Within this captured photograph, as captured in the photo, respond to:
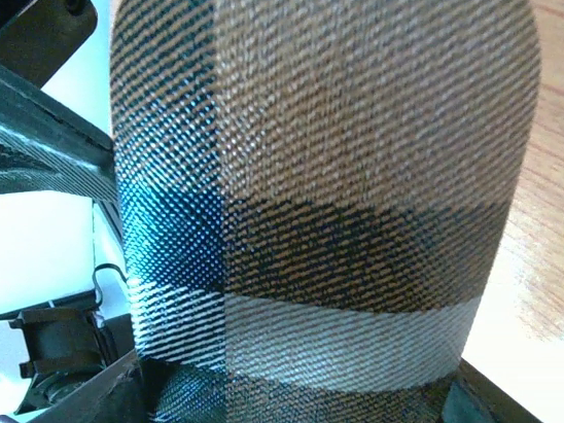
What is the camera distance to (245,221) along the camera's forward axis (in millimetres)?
59

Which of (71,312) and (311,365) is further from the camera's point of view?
(71,312)

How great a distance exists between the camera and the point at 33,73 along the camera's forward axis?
0.126 meters

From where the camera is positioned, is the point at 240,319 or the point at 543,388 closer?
the point at 240,319

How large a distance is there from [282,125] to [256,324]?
3.2 centimetres

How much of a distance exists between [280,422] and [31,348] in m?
0.355

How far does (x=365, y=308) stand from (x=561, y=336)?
0.116 meters

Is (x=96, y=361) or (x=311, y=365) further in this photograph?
(x=96, y=361)

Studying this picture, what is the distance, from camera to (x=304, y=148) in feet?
0.180

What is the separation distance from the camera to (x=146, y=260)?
2.51 inches

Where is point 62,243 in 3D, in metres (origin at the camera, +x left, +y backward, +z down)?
(0.364, -0.667, 0.053)

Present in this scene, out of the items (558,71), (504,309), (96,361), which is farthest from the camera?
(96,361)

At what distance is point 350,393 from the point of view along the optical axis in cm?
6.7

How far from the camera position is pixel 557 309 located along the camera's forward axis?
13.5cm

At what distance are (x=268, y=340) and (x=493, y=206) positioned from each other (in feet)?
0.134

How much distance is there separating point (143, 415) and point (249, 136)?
0.063m

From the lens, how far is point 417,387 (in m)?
0.068

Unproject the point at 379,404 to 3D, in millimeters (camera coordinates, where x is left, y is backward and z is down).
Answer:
(-17, -68, 33)

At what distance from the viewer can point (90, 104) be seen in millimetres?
554

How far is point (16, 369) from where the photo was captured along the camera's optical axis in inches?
12.82

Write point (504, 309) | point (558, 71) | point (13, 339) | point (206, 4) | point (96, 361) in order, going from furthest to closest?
point (96, 361) → point (13, 339) → point (504, 309) → point (558, 71) → point (206, 4)

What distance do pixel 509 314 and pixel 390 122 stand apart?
0.424 feet

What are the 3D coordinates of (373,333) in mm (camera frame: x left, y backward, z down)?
(-14, -63, 19)
